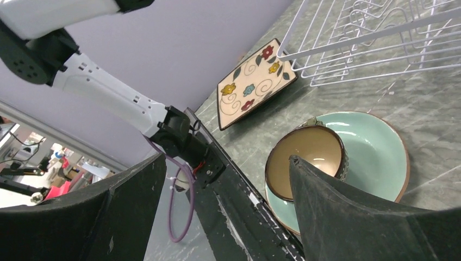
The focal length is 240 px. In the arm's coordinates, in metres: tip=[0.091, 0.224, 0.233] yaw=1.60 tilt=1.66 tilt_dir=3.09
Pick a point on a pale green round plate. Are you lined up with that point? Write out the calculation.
Pale green round plate: pixel (378, 174)
Where the gripper would land if lowered vertically: (357, 256)
Error right in the picture ≈ 0.061 m
Error up in the picture ≈ 0.085 m
Picture right, in the arm's axes = (cos(yaw), sin(yaw)) = (cos(1.60), sin(1.60)) = (-0.029, 1.000)
Picture up, in the arm's axes = (-sin(yaw), cos(yaw)) = (-1.000, -0.029)
Move = error right · picture right + error up · picture up = 0.061 · (-0.029, 1.000) + 0.085 · (-1.000, -0.029) = (-0.087, 0.059) m
New position = tip + move = (0.091, 0.224) + (-0.087, 0.059) = (0.004, 0.283) m
Length of the move = √((-0.087)² + 0.059²) = 0.105 m
Lined up (within 0.02 m)? 0.105 ≥ 0.02, so no
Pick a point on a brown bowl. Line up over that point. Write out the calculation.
Brown bowl: pixel (312, 142)
Where the gripper would land if lowered vertically: (357, 256)
Error right in the picture ≈ 0.006 m (measured parallel to the ground, though from here the point appears left of the landing spot)
Error up in the picture ≈ 0.140 m
Picture right, in the arm's axes = (cos(yaw), sin(yaw)) = (cos(1.60), sin(1.60)) = (-0.029, 1.000)
Picture up, in the arm's axes = (-sin(yaw), cos(yaw)) = (-1.000, -0.029)
Move = error right · picture right + error up · picture up = 0.006 · (-0.029, 1.000) + 0.140 · (-1.000, -0.029) = (-0.140, 0.002) m
New position = tip + move = (0.091, 0.224) + (-0.140, 0.002) = (-0.049, 0.226) m
Length of the move = √((-0.140)² + 0.002²) = 0.140 m
Lined up before moving (within 0.02 m)? 0.140 ≥ 0.02, so no
